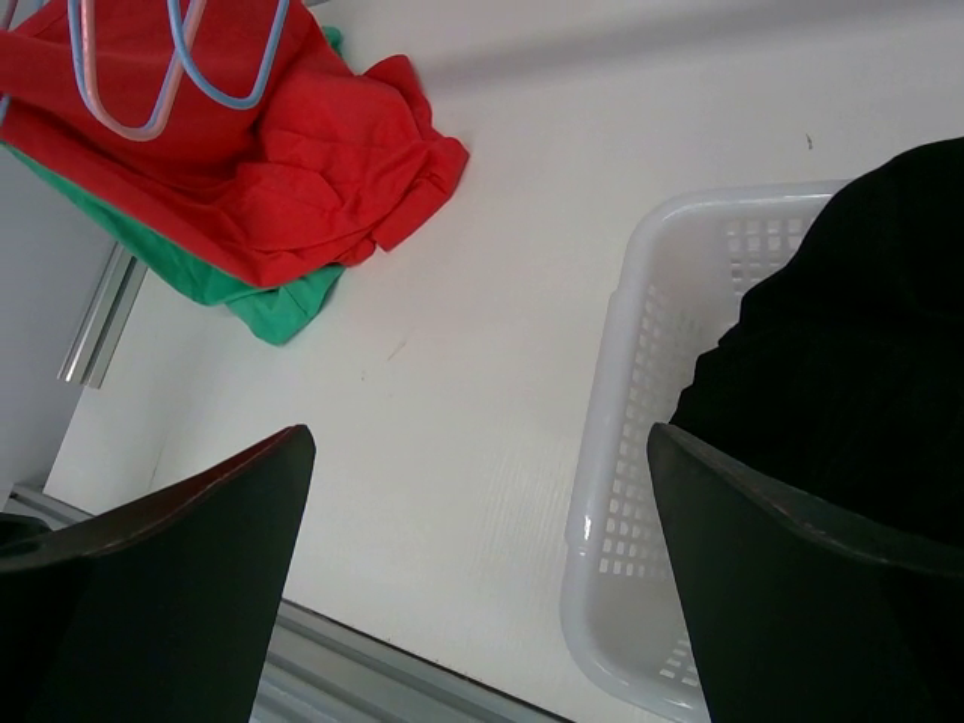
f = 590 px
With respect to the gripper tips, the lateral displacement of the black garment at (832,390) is 6.4 in to the right.
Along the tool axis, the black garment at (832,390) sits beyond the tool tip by 3.2 in.
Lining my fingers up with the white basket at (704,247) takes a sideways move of 5.1 in to the right.
